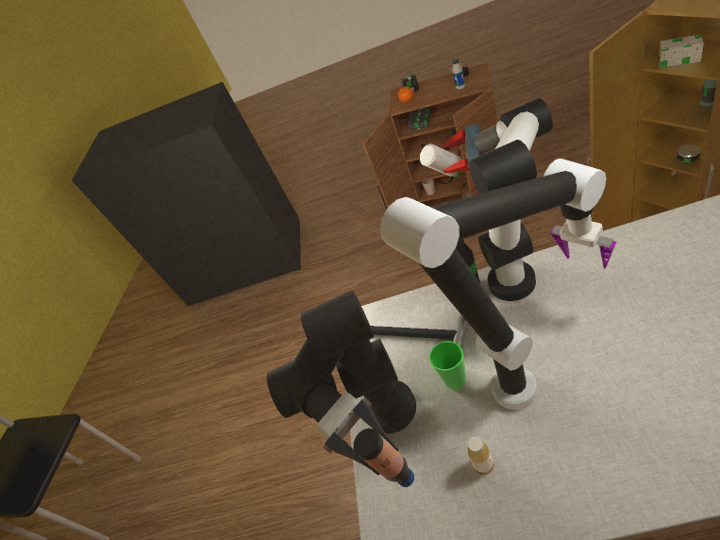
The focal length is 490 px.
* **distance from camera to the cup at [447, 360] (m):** 1.2
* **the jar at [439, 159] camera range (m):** 1.5
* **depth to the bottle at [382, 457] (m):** 0.7
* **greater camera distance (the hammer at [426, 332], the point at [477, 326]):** hammer at [426, 332]
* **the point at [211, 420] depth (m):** 2.6
